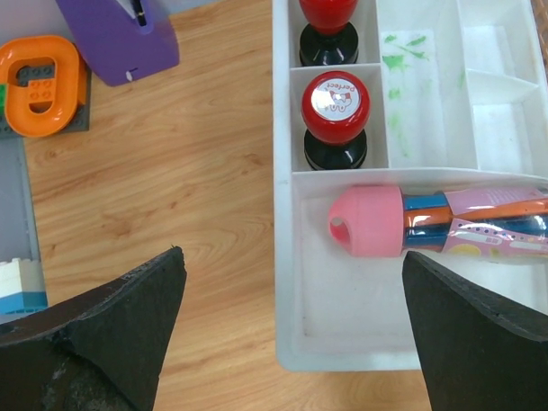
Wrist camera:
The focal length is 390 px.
Q: distance between point (134, 103) and point (195, 58) in centimetres? Roughly is fine. Number only. Answer: 10
How far does point (195, 58) lie from the point of view of this shot in centimetres? Roughly is fine. Number only. Answer: 53
So how far is point (496, 254) from point (393, 35) in centimetres? Roughly is fine. Number only. Answer: 17
I need to know: is point (233, 128) over 70 cm from the camera? Answer: No
